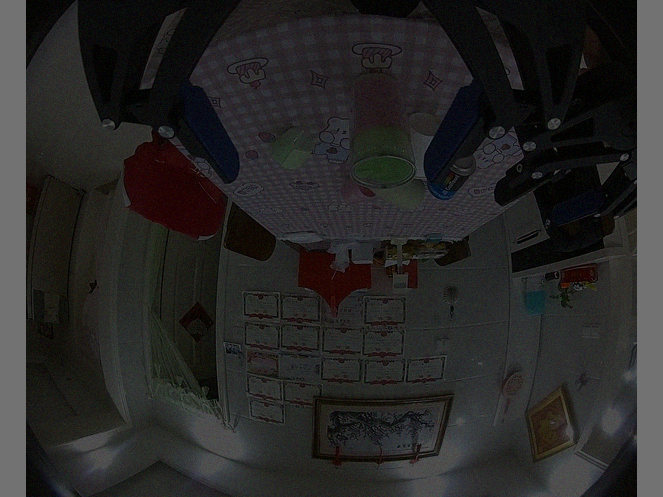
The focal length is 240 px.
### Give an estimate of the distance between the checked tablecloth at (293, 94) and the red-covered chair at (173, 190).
54.3 cm

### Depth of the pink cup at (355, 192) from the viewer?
47.4 cm

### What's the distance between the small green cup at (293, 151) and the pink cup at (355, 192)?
18.1 cm

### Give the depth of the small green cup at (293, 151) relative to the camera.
33.0 cm

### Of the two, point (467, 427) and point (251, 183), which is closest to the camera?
point (251, 183)

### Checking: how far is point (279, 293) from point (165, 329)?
116.2 cm

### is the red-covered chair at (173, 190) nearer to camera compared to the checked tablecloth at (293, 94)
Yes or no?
no

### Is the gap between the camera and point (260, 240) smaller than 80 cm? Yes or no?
no

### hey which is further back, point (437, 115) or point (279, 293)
point (279, 293)

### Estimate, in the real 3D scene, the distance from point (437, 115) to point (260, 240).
101.3 cm

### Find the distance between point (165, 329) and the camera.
158.4 cm

